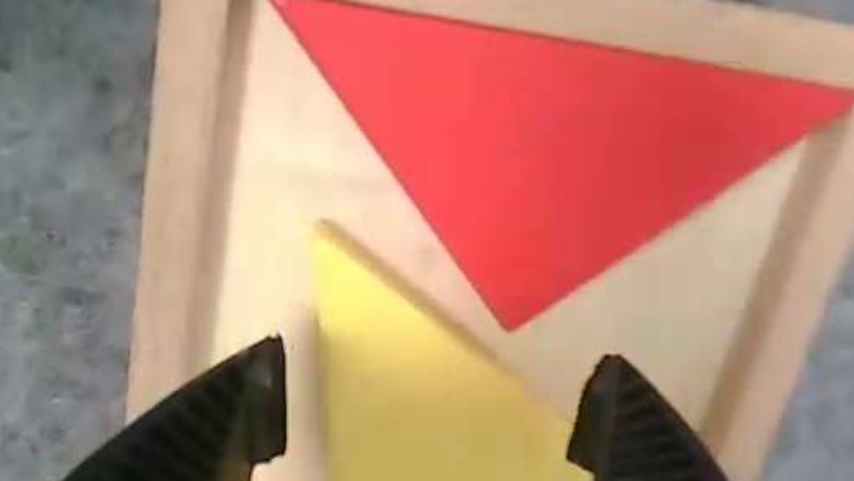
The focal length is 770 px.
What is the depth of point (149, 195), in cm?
12.4
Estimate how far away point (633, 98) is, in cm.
12.7
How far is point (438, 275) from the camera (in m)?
0.138
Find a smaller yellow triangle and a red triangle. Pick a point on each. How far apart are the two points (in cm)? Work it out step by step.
Smaller yellow triangle: at (427, 464), depth ≈ 14.6 cm
Red triangle: at (554, 157), depth ≈ 13.0 cm
Offset across the image ≈ 5.9 cm
Depth offset = 14.6 - 13.0 = 1.6 cm
Distance = √(offset across the image² + depth offset²) = √(5.9² + 1.6²) = 6.1 cm
